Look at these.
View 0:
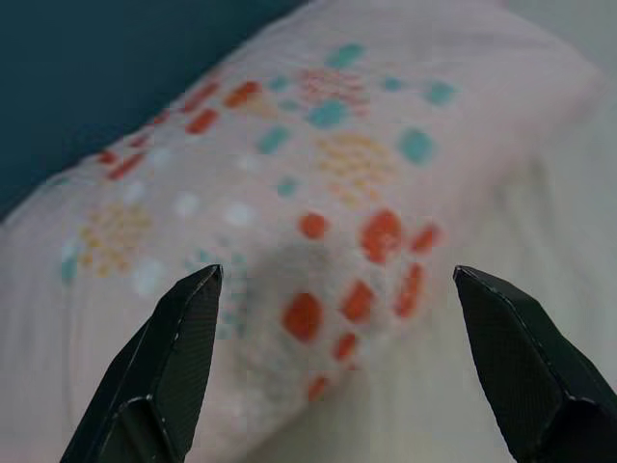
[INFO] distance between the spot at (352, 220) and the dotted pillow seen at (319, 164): 1.6 in.
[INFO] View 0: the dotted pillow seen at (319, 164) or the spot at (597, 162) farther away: The spot at (597, 162).
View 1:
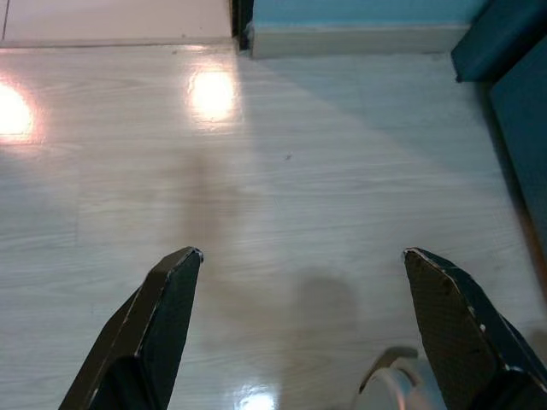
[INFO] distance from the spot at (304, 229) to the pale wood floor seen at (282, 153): 5.8 in.
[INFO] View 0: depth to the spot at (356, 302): 10.0 in.
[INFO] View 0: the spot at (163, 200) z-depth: 9.7 in.
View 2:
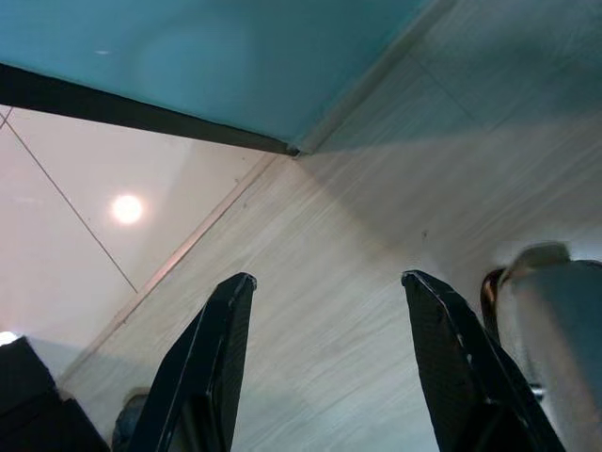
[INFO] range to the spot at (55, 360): 33.6 in.
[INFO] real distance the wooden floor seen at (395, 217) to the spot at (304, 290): 7.7 in.
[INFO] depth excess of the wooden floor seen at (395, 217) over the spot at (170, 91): 12.2 in.
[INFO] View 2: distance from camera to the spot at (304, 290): 25.6 in.
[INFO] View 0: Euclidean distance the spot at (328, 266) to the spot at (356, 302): 1.3 in.
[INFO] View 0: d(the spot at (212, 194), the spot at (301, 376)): 5.0 in.
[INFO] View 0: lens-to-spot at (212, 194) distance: 9.6 in.
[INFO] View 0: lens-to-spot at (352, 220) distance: 9.6 in.
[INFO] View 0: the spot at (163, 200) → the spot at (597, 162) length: 14.2 in.
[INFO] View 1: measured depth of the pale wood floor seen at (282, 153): 24.7 in.
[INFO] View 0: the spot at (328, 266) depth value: 9.5 in.
